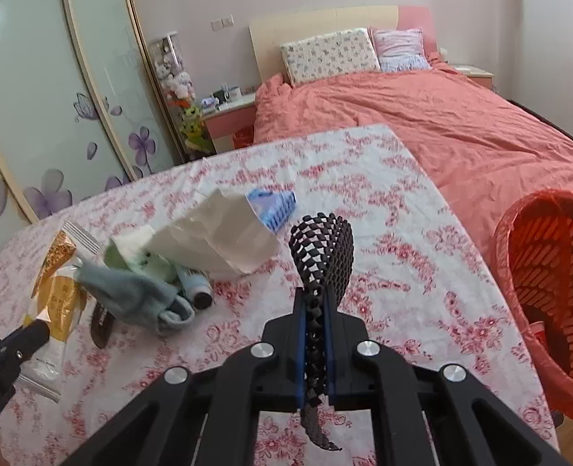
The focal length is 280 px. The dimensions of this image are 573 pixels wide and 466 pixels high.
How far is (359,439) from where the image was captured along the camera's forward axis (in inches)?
5.23

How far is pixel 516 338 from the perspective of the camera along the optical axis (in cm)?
14.1

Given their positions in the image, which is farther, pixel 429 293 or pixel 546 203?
pixel 546 203

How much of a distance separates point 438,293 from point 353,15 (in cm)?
230.7

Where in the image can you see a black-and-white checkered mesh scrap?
(322,251)

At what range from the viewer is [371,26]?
167.9 centimetres

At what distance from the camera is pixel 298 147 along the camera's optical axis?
1.413 feet

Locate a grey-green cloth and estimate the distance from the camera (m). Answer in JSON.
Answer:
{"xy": [136, 291], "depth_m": 0.204}

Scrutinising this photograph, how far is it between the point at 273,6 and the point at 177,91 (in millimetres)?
1018

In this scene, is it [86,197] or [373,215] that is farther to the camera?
[86,197]

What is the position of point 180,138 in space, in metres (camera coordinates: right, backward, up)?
(-0.983, -2.324, 0.850)

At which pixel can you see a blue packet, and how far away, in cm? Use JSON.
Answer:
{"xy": [274, 205], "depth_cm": 29.1}

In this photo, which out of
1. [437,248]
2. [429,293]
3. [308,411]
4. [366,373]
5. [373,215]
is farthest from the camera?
[373,215]

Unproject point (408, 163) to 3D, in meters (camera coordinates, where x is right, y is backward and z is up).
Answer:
(0.160, -0.334, 0.092)

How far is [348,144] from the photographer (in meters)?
0.407

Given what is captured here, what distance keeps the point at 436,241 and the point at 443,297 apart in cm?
6.2

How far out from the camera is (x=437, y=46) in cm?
182.3

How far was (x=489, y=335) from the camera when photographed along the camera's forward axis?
15.3cm

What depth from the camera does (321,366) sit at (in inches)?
3.57

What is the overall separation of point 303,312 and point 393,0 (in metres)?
2.602
